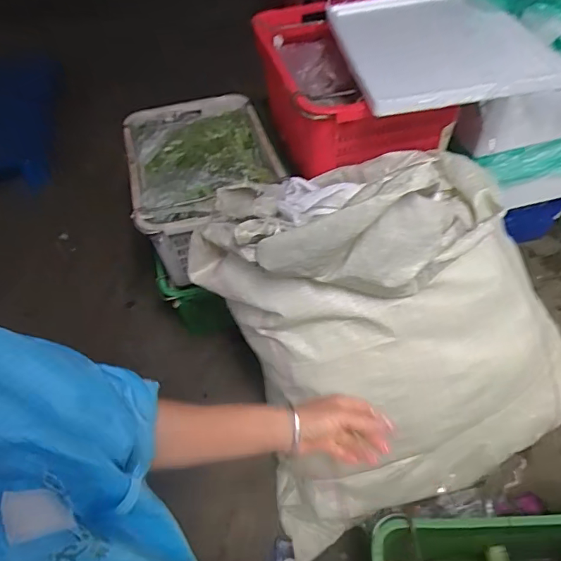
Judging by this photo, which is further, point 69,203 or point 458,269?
point 69,203

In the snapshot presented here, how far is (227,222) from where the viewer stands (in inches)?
36.50

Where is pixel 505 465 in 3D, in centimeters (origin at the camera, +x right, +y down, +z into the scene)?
(61.7, 50.7, 124.9)

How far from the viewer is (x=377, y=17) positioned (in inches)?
46.67

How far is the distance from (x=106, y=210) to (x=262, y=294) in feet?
4.408

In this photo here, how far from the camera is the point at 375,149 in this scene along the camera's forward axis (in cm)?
110.9

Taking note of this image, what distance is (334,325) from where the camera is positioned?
91.9 cm

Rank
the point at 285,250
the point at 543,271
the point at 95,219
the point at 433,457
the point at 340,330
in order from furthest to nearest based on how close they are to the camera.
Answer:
the point at 95,219, the point at 543,271, the point at 433,457, the point at 340,330, the point at 285,250

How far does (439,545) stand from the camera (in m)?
1.138

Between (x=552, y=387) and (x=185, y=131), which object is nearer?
(x=552, y=387)

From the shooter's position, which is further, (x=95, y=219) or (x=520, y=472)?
(x=95, y=219)

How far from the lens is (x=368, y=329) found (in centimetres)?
91.4

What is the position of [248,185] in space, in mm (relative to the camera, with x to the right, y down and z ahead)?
(-77, -226, 1090)

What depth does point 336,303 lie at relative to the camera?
888 millimetres

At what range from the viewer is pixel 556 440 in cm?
133.4

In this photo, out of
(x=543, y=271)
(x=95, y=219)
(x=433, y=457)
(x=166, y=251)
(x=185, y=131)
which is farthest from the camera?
(x=95, y=219)

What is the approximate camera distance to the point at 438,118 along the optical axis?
3.381 feet

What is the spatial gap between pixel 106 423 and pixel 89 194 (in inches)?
75.61

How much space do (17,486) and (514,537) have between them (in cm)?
114.9

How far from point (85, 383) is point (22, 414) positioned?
0.052 meters

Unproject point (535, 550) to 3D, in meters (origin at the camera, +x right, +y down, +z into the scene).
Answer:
(0.634, 0.672, 1.135)

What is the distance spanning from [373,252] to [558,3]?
31.93 inches

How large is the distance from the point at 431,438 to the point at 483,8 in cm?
103.4
